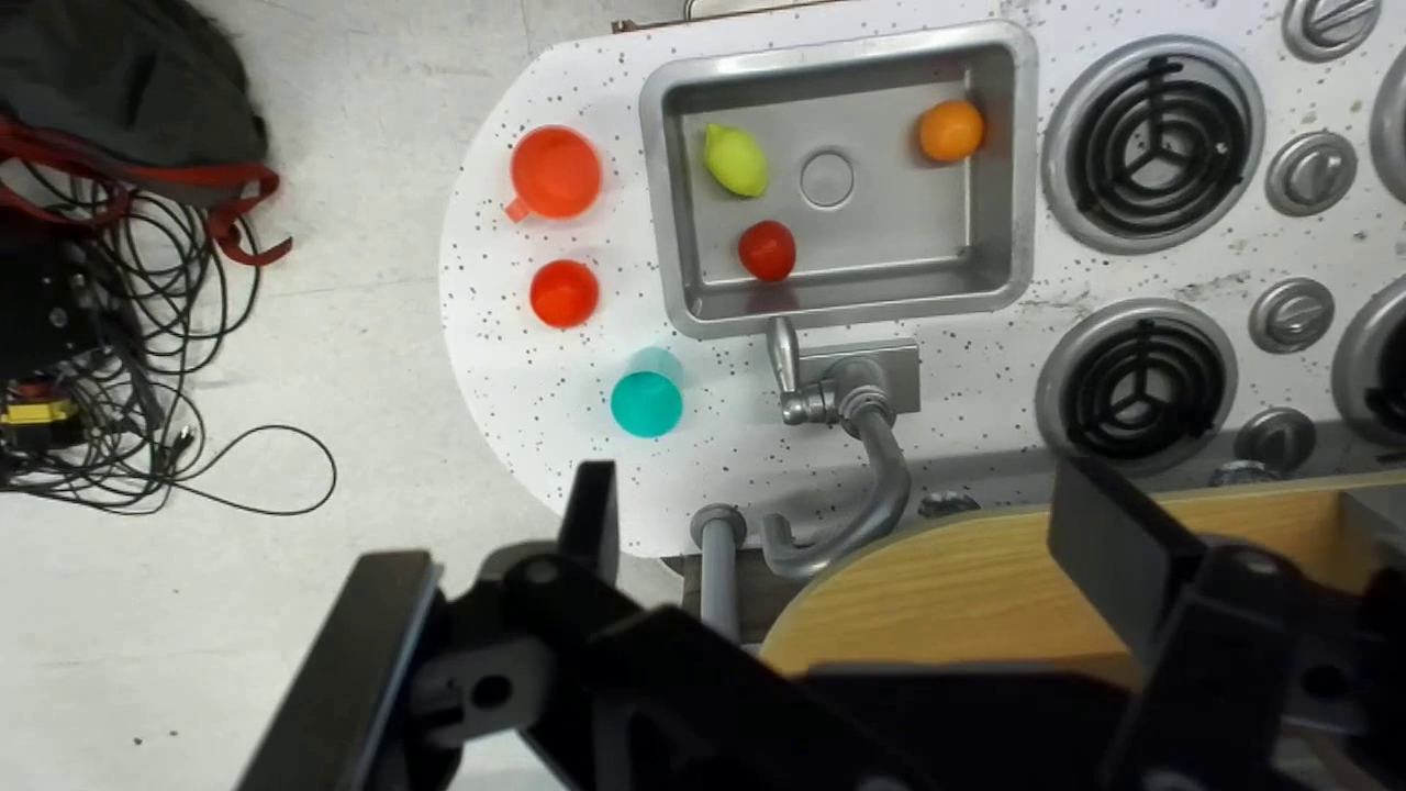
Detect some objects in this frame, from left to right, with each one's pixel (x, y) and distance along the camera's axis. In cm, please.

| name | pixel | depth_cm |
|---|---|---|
| gray backpack | [151, 95] | 86.1 |
| black cable | [165, 303] | 115.7 |
| red cup | [556, 173] | 49.8 |
| red cup | [564, 293] | 53.6 |
| teal cup | [646, 401] | 51.8 |
| yellow lemon | [732, 156] | 56.4 |
| red tomato | [767, 249] | 58.7 |
| metal faucet | [855, 392] | 51.9 |
| metal sink | [882, 231] | 60.7 |
| orange fruit | [950, 131] | 55.2 |
| black stove burner | [1150, 387] | 56.4 |
| black stove burner | [1157, 152] | 50.7 |
| silver stove knob | [1279, 439] | 57.4 |
| silver stove knob | [1294, 313] | 54.2 |
| silver stove knob | [1315, 170] | 50.6 |

